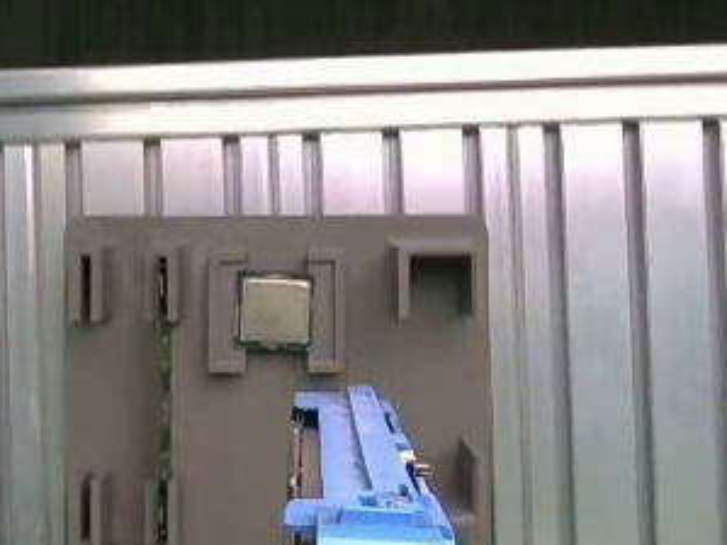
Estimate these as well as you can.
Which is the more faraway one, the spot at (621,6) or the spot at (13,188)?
spot at (621,6)
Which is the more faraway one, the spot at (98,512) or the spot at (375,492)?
spot at (98,512)
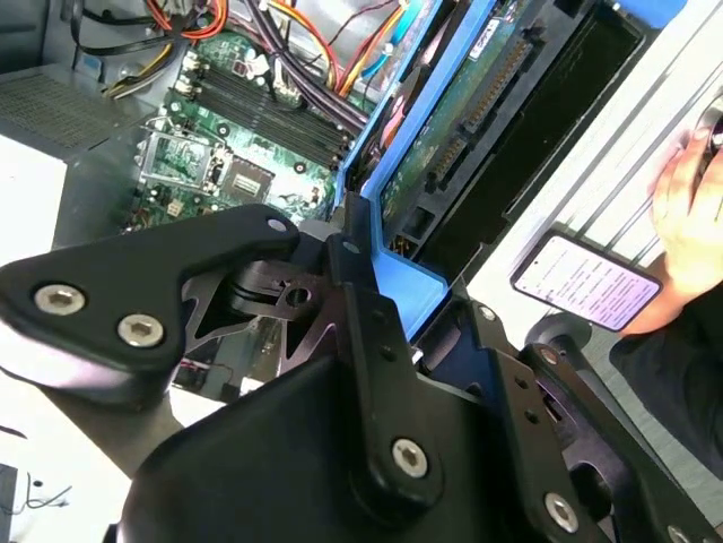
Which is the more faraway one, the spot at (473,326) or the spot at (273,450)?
spot at (473,326)
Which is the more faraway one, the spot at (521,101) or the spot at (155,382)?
spot at (521,101)
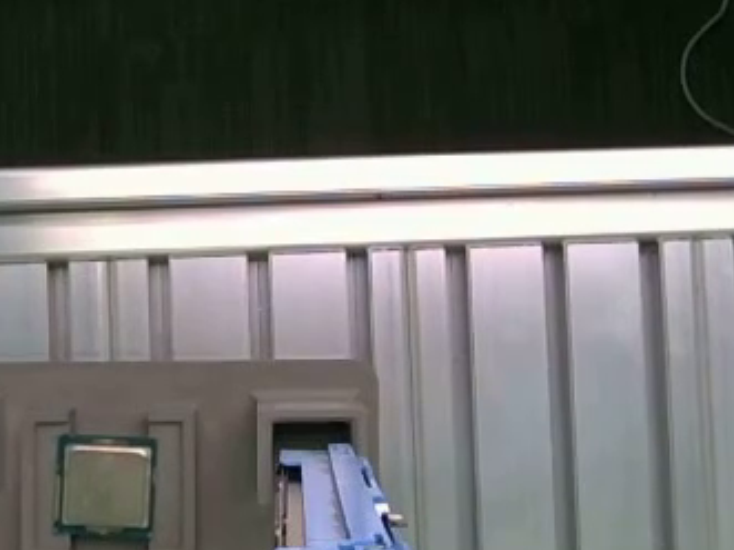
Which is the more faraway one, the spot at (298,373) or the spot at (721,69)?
spot at (721,69)
